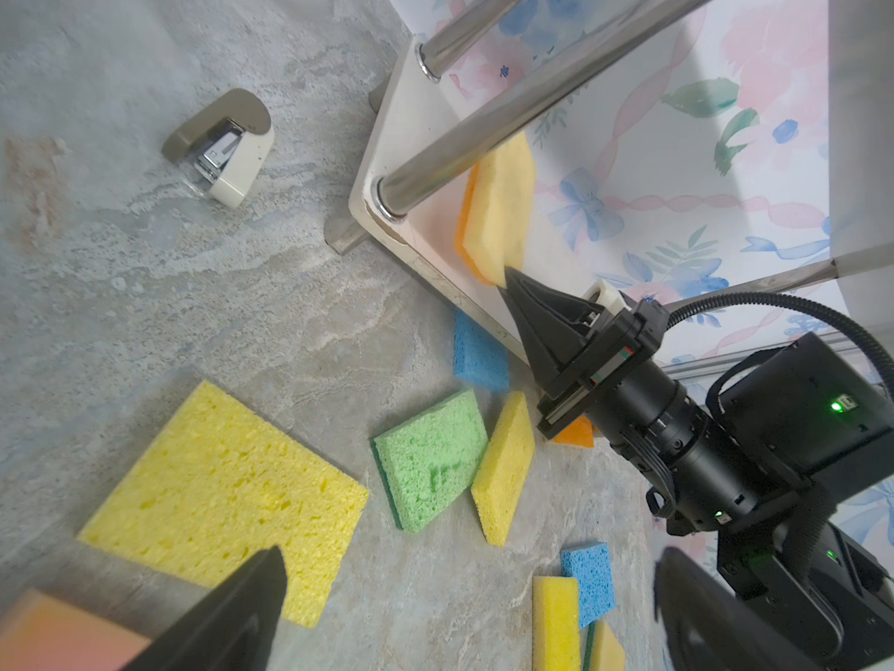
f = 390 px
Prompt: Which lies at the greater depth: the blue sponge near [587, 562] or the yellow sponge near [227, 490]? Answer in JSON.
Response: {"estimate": "blue sponge"}

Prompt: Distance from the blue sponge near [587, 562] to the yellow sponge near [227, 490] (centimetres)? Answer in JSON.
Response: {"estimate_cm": 44.2}

